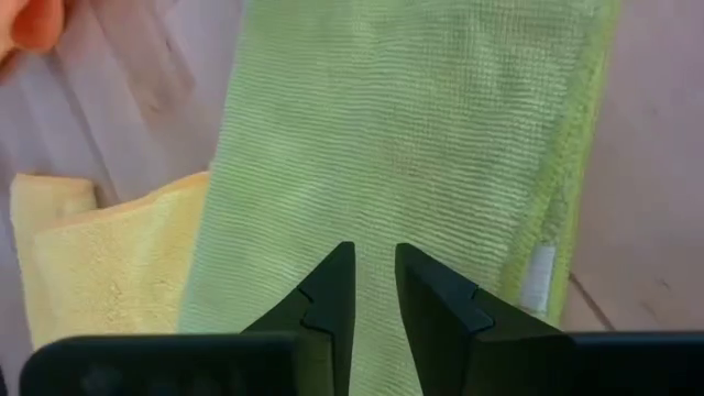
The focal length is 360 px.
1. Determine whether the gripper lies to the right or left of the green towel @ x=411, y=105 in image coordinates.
Left
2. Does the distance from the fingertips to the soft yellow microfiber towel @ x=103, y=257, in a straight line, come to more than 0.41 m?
No
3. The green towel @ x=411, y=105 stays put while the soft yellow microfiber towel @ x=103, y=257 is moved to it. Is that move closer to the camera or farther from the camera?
Closer
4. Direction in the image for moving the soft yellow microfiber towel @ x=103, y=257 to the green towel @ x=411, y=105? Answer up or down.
Up
